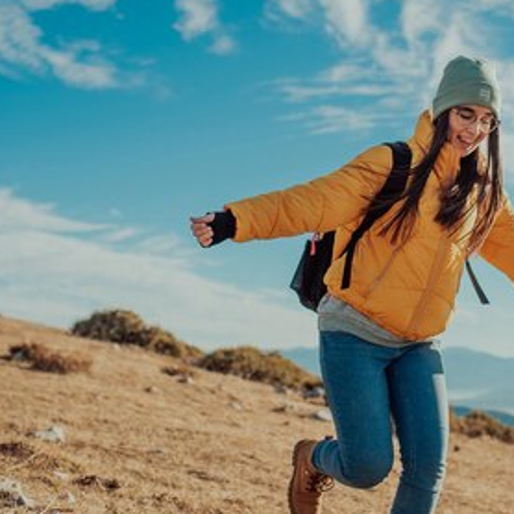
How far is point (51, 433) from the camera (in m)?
7.504
